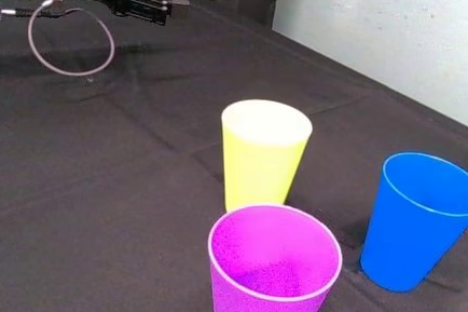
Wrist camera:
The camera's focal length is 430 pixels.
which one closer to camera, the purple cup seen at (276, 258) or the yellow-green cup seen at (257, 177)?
The purple cup.
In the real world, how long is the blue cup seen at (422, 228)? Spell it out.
Nine centimetres.
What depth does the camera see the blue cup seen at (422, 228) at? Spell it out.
Twenty-five centimetres.
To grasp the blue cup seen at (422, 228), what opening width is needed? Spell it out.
Six centimetres.
